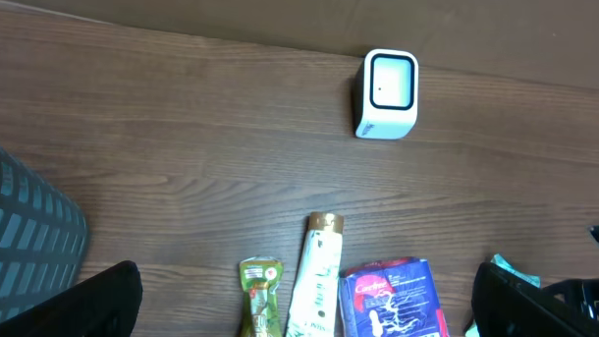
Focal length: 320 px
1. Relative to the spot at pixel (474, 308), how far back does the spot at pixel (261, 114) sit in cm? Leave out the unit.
43.3
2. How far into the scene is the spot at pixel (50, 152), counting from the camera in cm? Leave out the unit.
44.9
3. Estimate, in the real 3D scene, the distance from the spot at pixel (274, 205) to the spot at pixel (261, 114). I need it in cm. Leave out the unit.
15.2
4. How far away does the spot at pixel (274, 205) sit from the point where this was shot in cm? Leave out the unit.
47.6
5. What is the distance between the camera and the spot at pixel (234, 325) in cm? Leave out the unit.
41.8
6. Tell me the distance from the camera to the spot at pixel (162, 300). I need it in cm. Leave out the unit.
41.4
